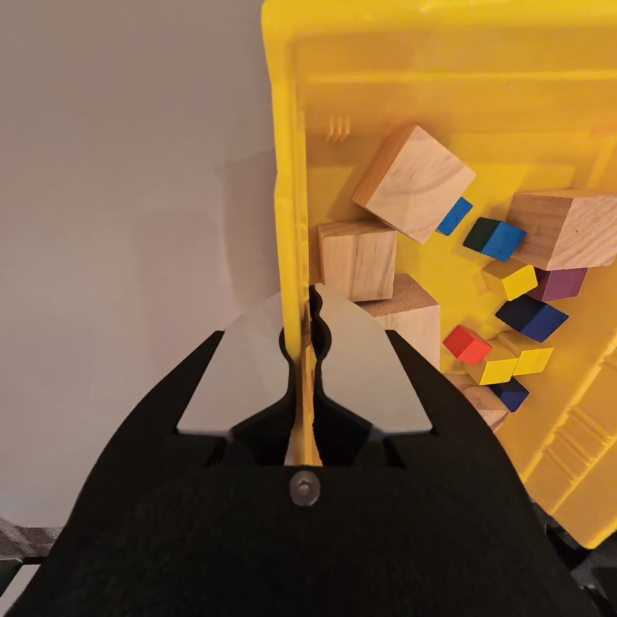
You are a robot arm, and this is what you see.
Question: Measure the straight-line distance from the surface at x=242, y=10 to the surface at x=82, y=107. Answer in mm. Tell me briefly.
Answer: Roughly 93 mm in a straight line.

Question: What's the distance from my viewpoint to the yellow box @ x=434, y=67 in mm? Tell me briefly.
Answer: Roughly 73 mm from the viewpoint.

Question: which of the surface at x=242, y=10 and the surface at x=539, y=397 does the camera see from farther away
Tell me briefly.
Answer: The surface at x=539, y=397.

